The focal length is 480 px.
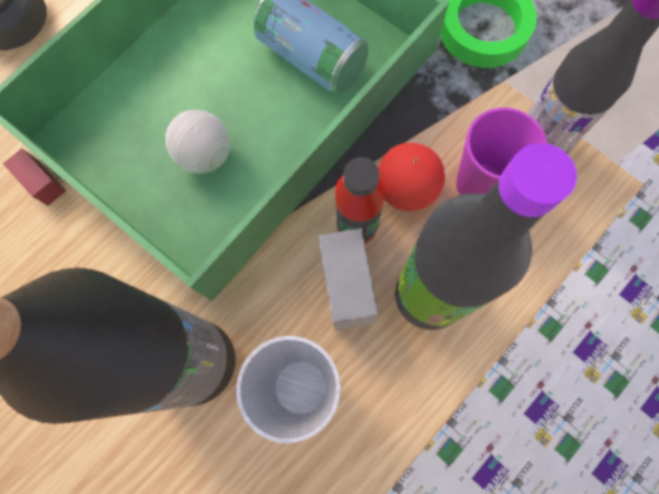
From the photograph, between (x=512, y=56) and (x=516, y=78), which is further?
(x=516, y=78)

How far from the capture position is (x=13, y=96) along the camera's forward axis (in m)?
0.520

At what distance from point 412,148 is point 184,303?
0.289 meters

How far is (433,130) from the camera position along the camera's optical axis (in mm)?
561

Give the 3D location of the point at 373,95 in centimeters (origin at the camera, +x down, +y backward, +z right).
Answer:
(-16.0, -51.3, 4.7)

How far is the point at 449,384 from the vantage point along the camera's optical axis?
48.0cm

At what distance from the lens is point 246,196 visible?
54.2 centimetres

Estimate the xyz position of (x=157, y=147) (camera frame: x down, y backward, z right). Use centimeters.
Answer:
(-11.5, -56.2, -19.8)

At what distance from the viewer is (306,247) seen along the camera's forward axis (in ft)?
1.727

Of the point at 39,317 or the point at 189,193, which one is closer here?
the point at 39,317

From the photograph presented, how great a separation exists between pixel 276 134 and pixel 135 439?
0.359 meters

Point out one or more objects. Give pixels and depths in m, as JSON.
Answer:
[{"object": "cup", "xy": [495, 147], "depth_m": 0.512}, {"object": "bottle", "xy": [359, 198], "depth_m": 0.418}, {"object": "can", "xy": [310, 39], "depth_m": 0.523}, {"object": "block", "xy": [34, 177], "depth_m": 0.528}]

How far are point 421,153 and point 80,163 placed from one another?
0.386 m

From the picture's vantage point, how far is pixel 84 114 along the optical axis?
57.8cm

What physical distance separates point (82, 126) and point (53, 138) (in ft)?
0.116

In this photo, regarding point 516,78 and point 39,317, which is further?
point 516,78

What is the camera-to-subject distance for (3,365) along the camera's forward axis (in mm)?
215

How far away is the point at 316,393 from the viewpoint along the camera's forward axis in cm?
47.8
